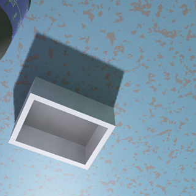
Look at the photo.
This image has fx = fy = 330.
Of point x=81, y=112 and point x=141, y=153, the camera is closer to point x=81, y=112.
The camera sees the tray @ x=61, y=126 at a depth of 46 cm.
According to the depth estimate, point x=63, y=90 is 43 cm from the camera.
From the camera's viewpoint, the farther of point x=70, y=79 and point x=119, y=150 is point x=119, y=150.
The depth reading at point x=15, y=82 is 43 cm.
